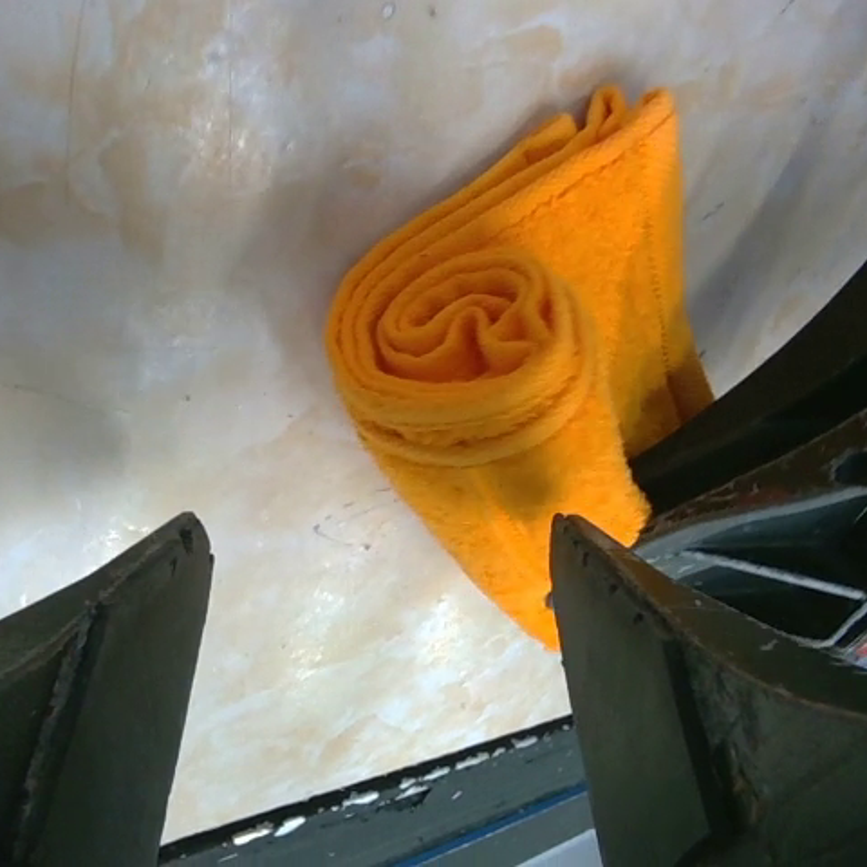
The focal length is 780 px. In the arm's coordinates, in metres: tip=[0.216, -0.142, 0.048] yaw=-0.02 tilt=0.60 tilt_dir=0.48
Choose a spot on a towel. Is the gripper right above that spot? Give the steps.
Towel: pixel (510, 342)
Going straight down, the gripper lands at: (287, 432)
Gap right in the picture: about 0.034 m
Gap up in the picture: about 0.030 m
Picture right, in the arm's axes = (cos(yaw), sin(yaw)) = (cos(-0.02), sin(-0.02)) = (1.000, -0.020)
Picture up, in the arm's axes = (-sin(yaw), cos(yaw)) = (0.020, 1.000)
Move = gap right * picture right + gap up * picture up = 0.034 * (1.000, -0.020) + 0.030 * (0.020, 1.000) = (0.035, 0.029) m
Target = tip + move = (0.216, -0.142) + (0.035, 0.029) = (0.251, -0.113) m
Length of the move = sqrt(0.035^2 + 0.029^2) = 0.045 m
Lined up (within 0.02 m)? 0.045 >= 0.02, so no
